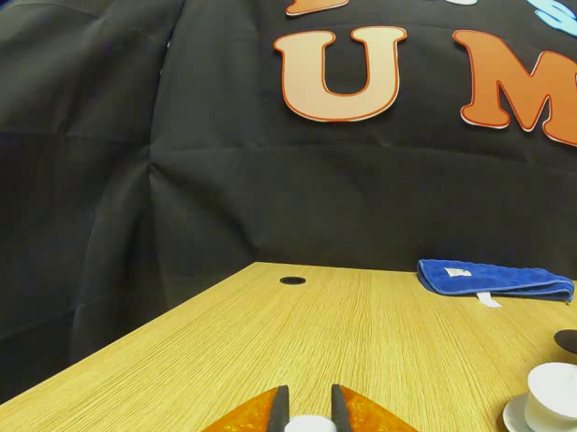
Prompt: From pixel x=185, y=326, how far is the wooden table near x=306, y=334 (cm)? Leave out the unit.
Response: 18.6

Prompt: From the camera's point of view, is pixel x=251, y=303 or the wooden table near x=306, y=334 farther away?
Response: pixel x=251, y=303

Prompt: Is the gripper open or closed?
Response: It looks mostly closed.

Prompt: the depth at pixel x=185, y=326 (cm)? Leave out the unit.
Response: 41.0

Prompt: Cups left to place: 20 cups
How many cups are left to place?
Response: There are 20 cups left to place.

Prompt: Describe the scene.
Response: A pale wooden table stands in front of a dark cloth backdrop decorated with large orange letters. A folded blue cloth lies near the back of the table, with a white cup at the right edge and dark round spots on the surface. The gripper's orange fingers show at the bottom.

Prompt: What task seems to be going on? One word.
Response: Unclear

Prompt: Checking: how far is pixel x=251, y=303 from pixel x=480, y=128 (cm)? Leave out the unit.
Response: 69.1

